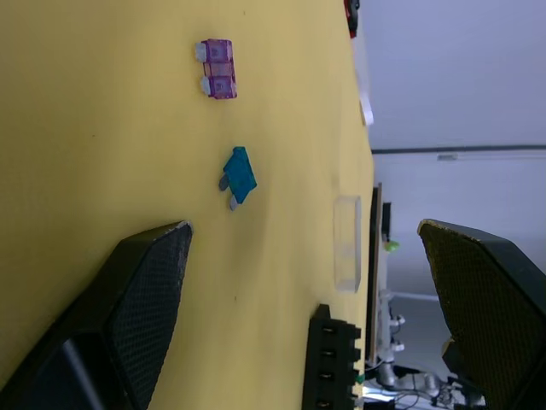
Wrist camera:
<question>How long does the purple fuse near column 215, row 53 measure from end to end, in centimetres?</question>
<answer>Roughly 1.9 cm.</answer>
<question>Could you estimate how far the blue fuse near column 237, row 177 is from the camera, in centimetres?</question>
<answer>Roughly 13.0 cm.</answer>
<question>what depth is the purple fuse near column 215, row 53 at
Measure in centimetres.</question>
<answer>Roughly 11.2 cm.</answer>
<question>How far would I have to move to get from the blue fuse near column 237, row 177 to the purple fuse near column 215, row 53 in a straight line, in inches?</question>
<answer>Roughly 1.8 in.</answer>
